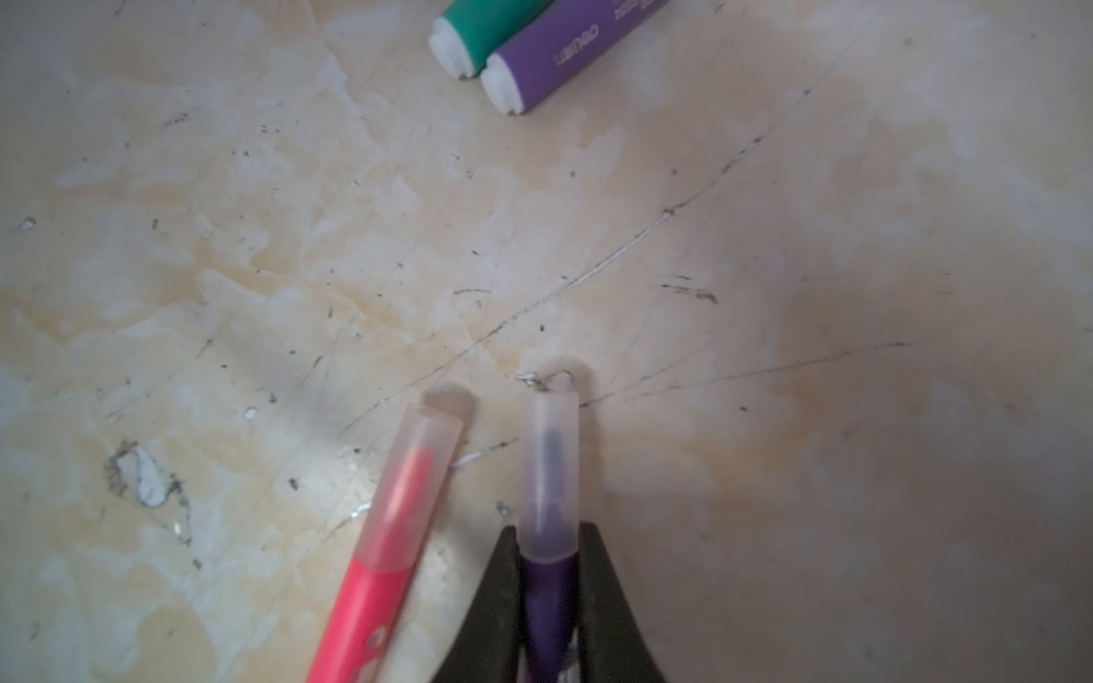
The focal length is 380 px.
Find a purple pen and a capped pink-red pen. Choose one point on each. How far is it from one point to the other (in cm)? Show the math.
Purple pen: at (547, 604), depth: about 8.1 cm
Capped pink-red pen: at (378, 561), depth: about 9.2 cm
Gap across the image: about 4.1 cm
Depth gap = 9.2 - 8.1 = 1.1 cm
Total distance = sqrt(gap across the image^2 + depth gap^2) = sqrt(4.1^2 + 1.1^2) = 4.2 cm
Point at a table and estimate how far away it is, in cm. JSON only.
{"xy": [827, 296], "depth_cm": 10.9}
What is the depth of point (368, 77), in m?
0.12
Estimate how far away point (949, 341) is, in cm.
10.7
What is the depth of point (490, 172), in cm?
11.5
